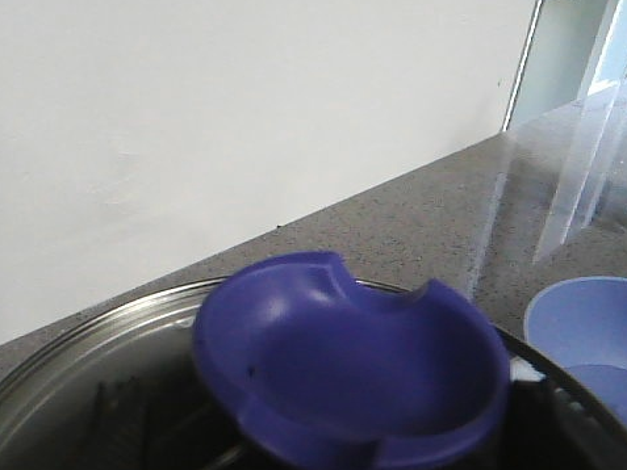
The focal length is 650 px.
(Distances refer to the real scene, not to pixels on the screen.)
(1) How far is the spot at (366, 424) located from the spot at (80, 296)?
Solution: About 32.3 cm.
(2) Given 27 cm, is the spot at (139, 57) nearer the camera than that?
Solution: No
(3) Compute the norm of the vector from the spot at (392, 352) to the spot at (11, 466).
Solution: Around 8.3 cm.
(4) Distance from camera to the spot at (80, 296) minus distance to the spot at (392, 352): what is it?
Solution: Approximately 26.9 cm.
